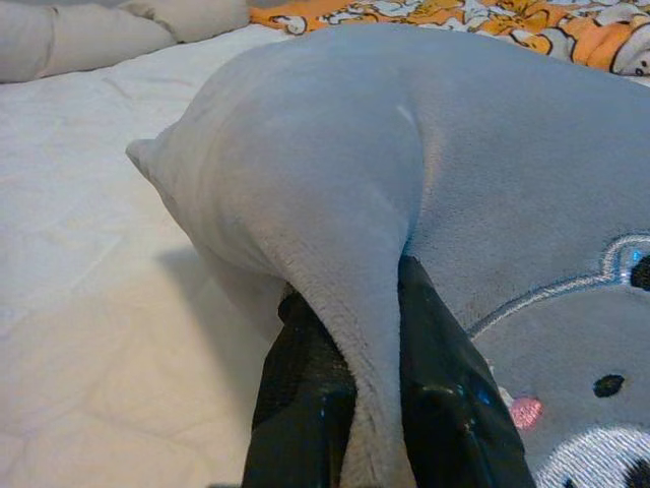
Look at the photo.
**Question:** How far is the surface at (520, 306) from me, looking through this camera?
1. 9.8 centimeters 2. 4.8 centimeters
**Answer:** 1.

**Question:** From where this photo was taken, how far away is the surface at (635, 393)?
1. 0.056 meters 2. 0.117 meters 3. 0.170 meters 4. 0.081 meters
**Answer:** 4.

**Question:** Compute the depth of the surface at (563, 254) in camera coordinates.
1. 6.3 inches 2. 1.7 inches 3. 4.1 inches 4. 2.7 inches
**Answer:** 3.

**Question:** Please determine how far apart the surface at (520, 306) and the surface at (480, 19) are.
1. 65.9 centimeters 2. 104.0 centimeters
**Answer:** 2.

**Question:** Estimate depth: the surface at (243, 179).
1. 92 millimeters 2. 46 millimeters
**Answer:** 1.

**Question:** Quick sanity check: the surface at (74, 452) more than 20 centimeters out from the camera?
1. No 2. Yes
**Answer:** 2.

